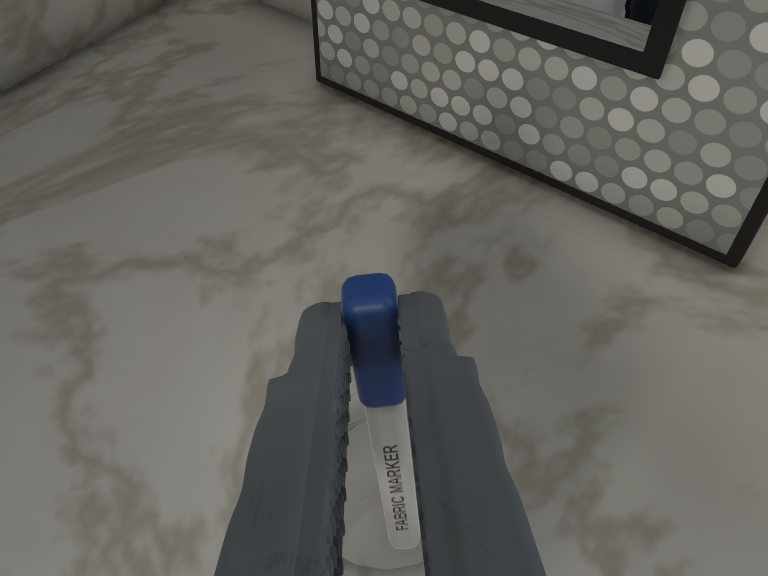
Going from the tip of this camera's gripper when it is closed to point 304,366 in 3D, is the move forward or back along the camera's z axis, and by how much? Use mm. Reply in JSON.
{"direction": "back", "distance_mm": 36}

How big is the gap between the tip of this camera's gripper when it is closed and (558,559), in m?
0.198

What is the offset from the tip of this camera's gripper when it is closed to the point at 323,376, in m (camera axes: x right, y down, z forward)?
(-0.010, 0.008, -0.039)

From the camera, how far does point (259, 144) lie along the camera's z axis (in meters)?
0.518

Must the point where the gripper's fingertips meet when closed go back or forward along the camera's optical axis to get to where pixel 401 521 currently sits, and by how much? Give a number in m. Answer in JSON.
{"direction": "forward", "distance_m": 0.054}

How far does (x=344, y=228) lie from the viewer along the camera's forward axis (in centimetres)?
45.0

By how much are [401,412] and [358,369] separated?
2.6cm

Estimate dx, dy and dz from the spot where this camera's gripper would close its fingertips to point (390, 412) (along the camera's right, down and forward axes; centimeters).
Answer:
(0.5, 2.6, 1.3)

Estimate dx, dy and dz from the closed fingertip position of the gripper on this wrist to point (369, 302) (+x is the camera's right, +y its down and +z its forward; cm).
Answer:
(-0.1, -0.7, -1.6)

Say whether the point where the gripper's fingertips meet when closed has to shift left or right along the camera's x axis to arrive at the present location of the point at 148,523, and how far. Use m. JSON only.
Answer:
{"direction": "left", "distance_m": 0.119}

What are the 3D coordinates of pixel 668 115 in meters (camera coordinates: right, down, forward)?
(0.166, -0.100, 0.369)

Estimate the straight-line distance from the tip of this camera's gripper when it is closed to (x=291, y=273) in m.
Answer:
0.267

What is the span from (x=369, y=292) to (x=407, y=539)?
4.76 inches

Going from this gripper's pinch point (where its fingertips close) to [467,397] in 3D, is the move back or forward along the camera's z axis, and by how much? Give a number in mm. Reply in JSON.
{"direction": "back", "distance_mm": 53}

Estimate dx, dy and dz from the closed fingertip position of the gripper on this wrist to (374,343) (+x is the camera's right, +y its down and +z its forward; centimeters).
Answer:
(0.0, 0.4, -0.9)

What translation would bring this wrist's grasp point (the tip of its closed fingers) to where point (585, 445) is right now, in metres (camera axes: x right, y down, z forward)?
(0.109, 0.073, 0.167)

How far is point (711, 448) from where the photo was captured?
32.8cm

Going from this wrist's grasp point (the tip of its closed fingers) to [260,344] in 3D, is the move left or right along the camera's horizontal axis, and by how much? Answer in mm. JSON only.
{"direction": "left", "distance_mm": 74}

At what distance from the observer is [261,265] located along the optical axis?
0.434 meters
